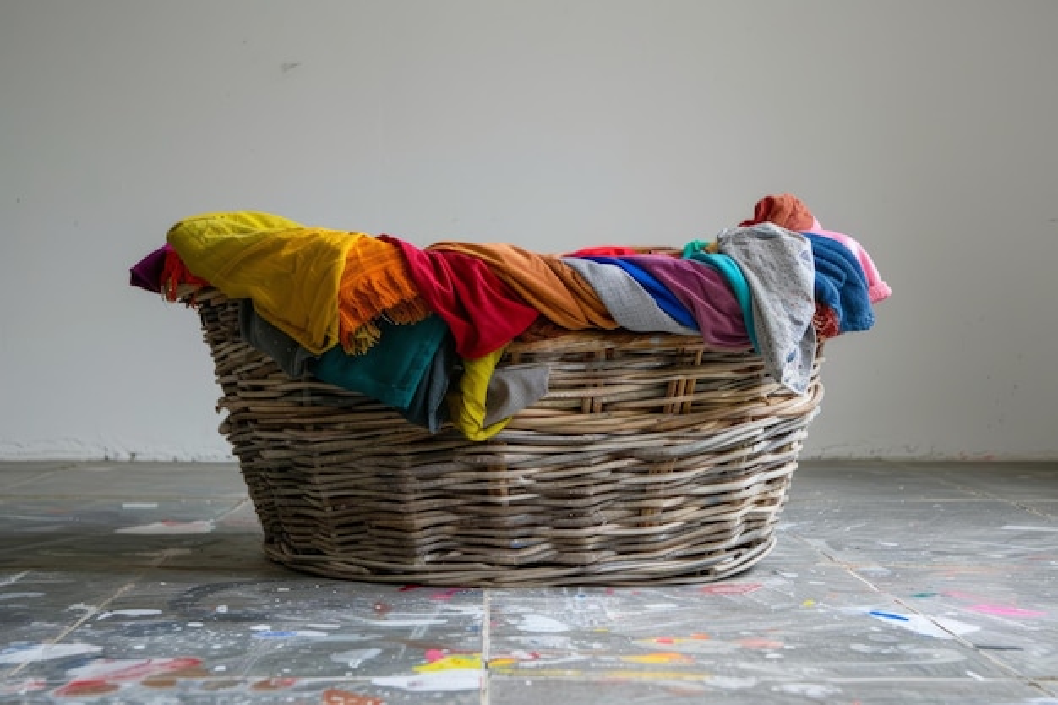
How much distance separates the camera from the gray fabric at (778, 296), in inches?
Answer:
It's 69.0in away.
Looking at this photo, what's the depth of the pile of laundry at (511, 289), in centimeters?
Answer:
172.9cm or so.
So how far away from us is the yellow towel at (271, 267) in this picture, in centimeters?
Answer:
Somewhere near 175.4cm.
